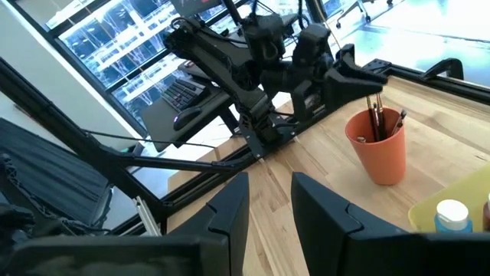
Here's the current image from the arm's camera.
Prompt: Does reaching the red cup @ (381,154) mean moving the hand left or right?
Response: right

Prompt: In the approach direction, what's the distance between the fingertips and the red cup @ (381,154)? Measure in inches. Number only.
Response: 10

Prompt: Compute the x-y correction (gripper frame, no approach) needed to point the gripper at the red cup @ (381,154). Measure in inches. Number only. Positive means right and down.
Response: 7, 4

